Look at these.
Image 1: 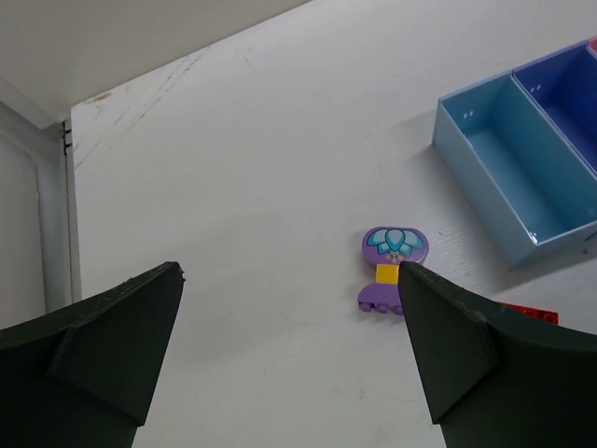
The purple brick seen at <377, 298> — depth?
336 mm

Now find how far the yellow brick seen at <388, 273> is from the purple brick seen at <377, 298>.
25 mm

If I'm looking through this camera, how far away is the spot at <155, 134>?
517 mm

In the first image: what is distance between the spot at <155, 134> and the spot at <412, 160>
355 mm

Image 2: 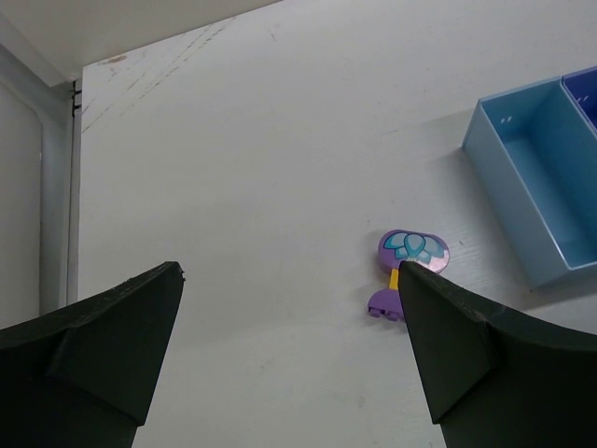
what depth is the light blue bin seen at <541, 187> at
360 mm

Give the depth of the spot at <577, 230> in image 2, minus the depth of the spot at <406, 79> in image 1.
-123 mm

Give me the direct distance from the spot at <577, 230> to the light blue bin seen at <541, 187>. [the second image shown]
52 mm

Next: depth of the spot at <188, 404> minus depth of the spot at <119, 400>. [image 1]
264 mm

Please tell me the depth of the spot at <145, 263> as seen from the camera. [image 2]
408 mm

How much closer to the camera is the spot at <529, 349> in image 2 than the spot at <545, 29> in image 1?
380 mm

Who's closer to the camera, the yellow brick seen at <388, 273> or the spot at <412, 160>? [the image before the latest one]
the yellow brick seen at <388, 273>

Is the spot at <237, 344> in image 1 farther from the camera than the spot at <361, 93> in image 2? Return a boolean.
false

